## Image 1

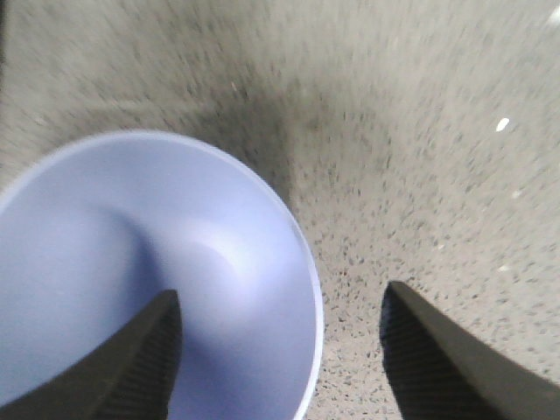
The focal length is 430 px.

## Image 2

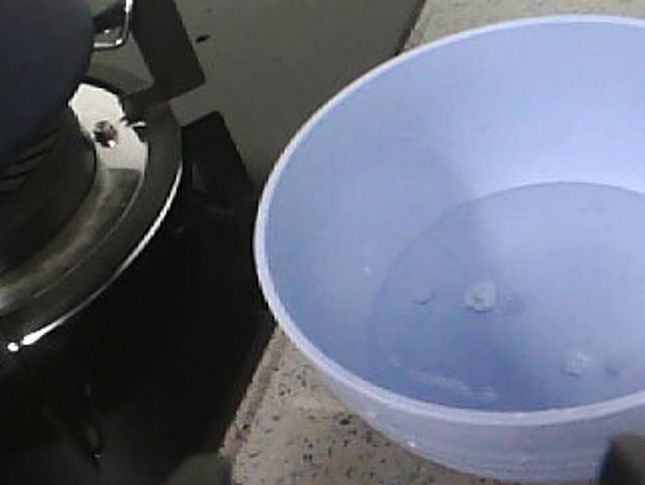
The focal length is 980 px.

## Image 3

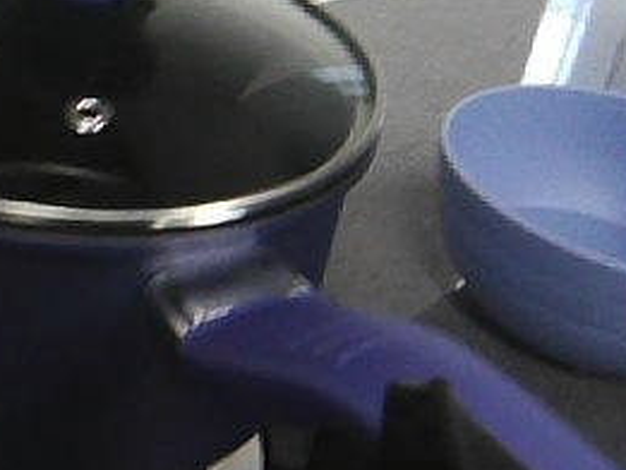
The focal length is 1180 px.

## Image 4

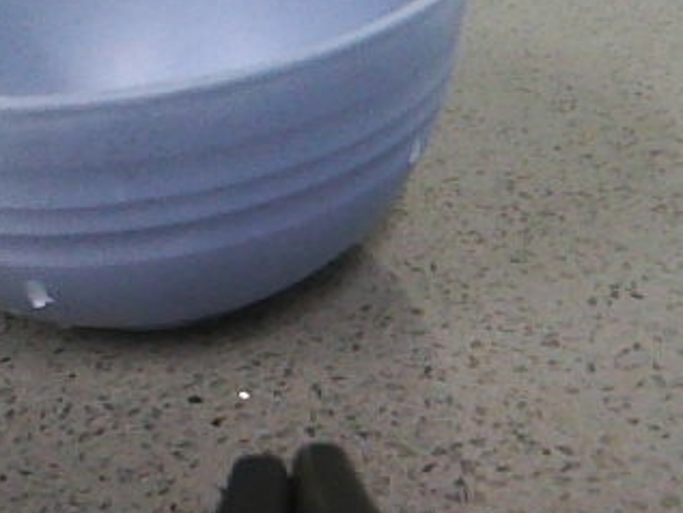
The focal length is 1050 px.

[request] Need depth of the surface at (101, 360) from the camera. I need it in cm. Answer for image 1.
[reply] 8.0
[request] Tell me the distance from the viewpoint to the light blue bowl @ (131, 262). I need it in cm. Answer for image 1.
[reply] 23.6
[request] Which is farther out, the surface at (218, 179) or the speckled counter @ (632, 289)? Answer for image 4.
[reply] speckled counter @ (632, 289)
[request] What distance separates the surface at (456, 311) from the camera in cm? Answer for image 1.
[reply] 22.9
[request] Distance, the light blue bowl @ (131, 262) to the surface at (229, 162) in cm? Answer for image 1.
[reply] 10.2
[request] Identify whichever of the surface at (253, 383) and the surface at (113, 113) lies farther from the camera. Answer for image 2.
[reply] surface at (113, 113)
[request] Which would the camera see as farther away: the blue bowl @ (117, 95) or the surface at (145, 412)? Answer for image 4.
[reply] surface at (145, 412)
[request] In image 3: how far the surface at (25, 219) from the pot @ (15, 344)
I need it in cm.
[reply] 3.3
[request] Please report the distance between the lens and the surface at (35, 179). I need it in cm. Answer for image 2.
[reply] 36.7
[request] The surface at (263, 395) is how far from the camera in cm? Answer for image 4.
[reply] 21.5
